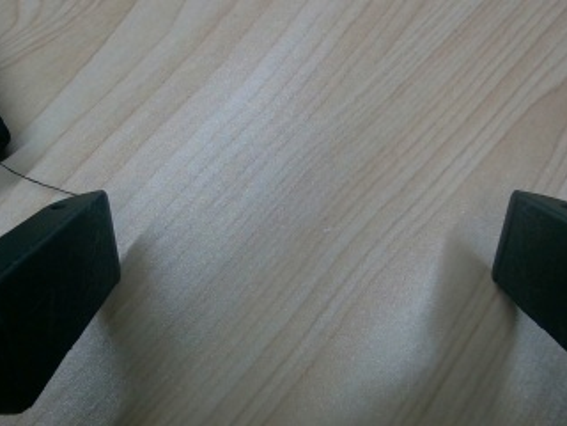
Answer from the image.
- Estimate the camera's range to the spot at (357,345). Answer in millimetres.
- Looks like 89 millimetres.
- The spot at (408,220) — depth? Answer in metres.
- It's 0.101 metres away.
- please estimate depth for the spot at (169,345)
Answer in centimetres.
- It's about 8.8 centimetres away.
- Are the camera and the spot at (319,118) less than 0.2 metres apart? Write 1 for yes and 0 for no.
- 1
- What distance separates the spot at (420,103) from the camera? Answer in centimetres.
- 11.5 centimetres or so.
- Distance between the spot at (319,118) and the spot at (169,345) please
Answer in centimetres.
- Just about 7.3 centimetres.
